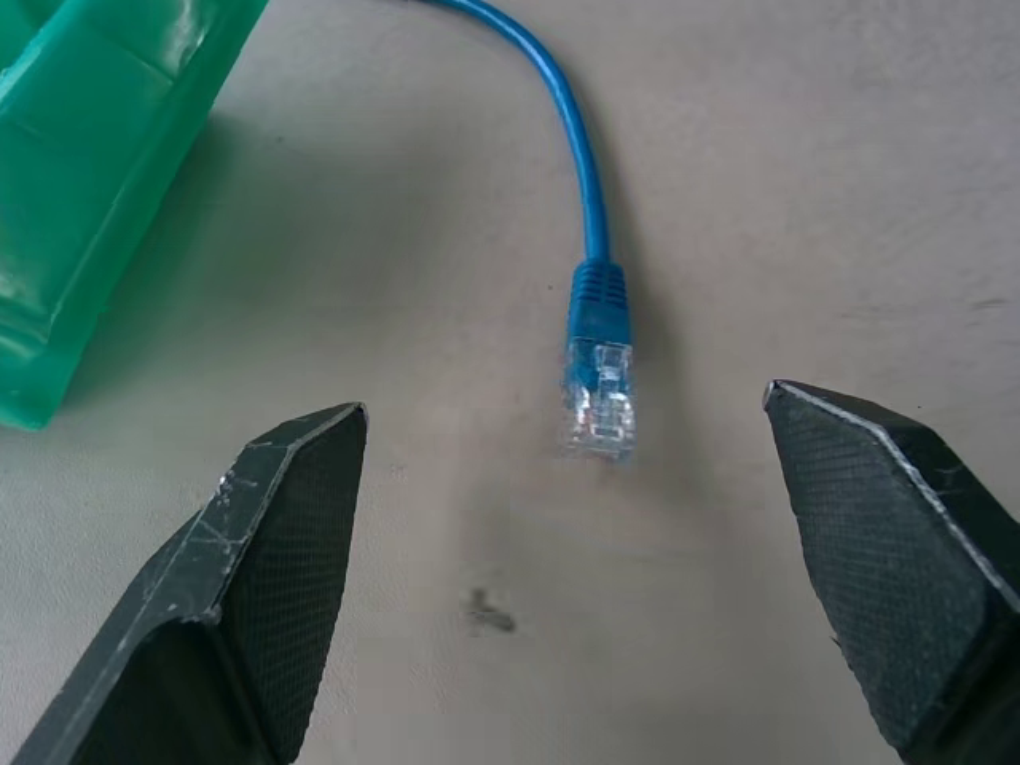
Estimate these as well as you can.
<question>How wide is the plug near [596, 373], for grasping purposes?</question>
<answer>roughly 12 mm</answer>
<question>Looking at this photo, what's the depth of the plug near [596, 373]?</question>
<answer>roughly 118 mm</answer>
